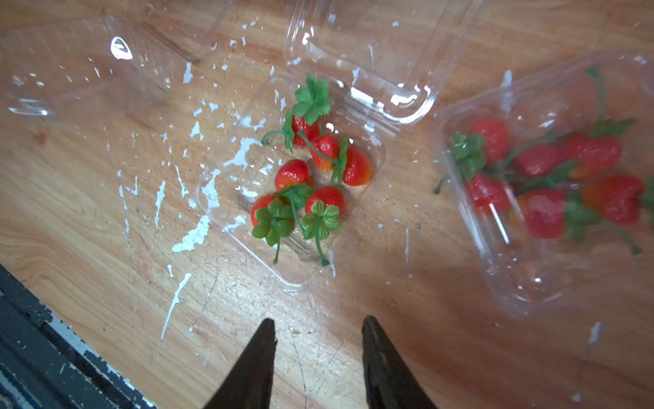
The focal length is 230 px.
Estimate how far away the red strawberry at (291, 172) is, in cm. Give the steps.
True size: about 2.4 cm
Edges: (275, 178), (307, 167)
Apparent size = sqrt((307 - 275)^2 + (178 - 167)^2) = 34 px
Distance = focal length * true size / apparent size = 230 * 2.4 / 34 = 16.2 cm
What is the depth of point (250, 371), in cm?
6.7
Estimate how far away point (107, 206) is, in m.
0.205
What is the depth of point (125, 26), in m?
0.236
